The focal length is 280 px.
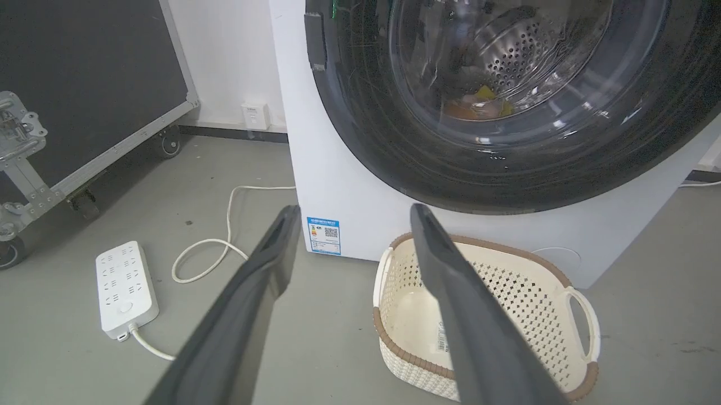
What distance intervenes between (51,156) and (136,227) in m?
0.258

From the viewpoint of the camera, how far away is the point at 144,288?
0.578m

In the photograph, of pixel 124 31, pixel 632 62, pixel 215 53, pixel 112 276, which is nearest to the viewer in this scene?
pixel 632 62

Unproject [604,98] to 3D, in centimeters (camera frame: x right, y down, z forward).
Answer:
(32.7, -13.0, 35.2)

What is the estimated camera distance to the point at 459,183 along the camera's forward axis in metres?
0.412

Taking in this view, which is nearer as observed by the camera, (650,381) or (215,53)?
(650,381)

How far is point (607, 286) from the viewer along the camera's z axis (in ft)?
1.967

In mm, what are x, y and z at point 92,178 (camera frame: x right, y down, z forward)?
(-715, -49, 712)

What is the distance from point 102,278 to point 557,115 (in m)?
0.938

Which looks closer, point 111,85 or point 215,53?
point 111,85

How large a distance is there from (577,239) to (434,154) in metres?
0.325

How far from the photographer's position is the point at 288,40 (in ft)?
1.183

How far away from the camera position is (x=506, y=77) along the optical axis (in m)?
0.381

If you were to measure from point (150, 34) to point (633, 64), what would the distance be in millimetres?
1174

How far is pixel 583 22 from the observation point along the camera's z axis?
0.321m

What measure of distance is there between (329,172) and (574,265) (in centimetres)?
50.5

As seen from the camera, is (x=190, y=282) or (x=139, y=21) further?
(x=139, y=21)

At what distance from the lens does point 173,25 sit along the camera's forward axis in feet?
2.982

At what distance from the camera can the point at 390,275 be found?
1.639ft

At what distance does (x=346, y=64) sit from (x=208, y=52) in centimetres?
87.9

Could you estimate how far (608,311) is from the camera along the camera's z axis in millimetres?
553

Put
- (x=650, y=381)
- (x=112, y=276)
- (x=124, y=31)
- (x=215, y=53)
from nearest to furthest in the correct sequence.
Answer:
(x=650, y=381) → (x=112, y=276) → (x=124, y=31) → (x=215, y=53)

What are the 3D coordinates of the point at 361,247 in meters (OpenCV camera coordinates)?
(0.007, 0.113, 0.602)
